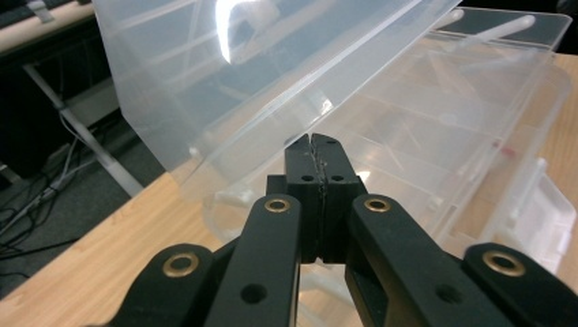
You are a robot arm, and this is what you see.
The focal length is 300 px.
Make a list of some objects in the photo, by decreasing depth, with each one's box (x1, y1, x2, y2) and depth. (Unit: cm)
- white metal desk frame: [23, 64, 143, 198]; 150.6 cm
- black cable: [0, 214, 35, 248]; 131.5 cm

